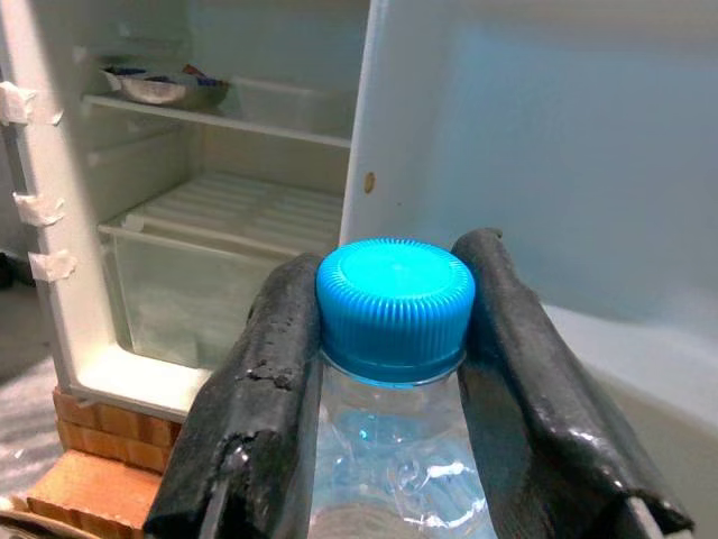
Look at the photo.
Prompt: How far off is the blue cap from whoever took this picture? Use inches. Answer in a sentence.
Response: The blue cap appears at a camera distance of 2.9 in.

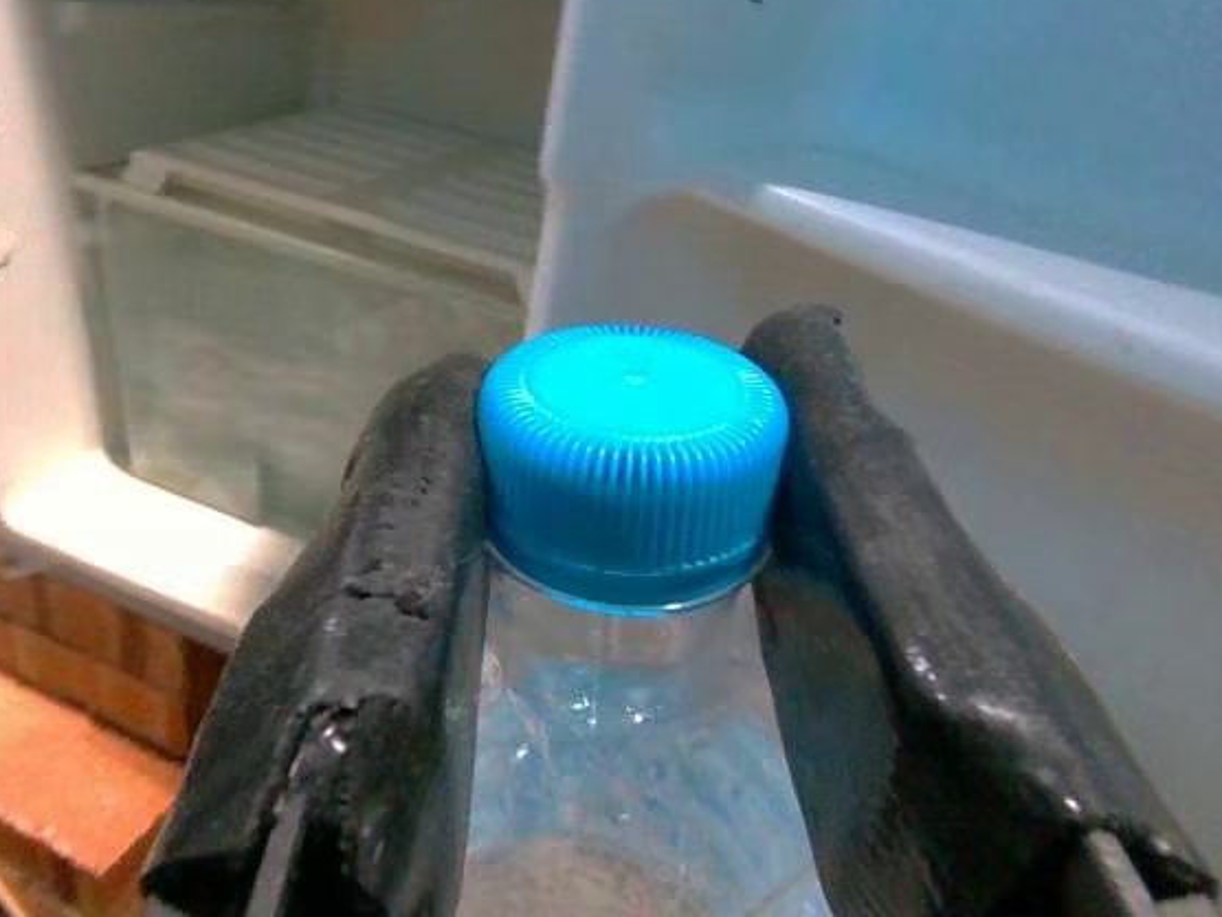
Prompt: How far off is the blue cap from whoever took this picture? Use inches. Answer in a sentence.
Response: The blue cap appears at a camera distance of 2.9 in.

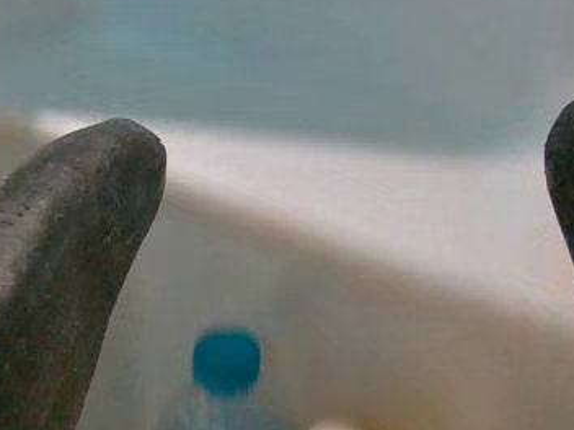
Prompt: How far off is the blue cap at (227, 357) from whoever took this picture? Use inches. Answer in a sentence.
Response: The blue cap at (227, 357) appears at a camera distance of 11.1 in.

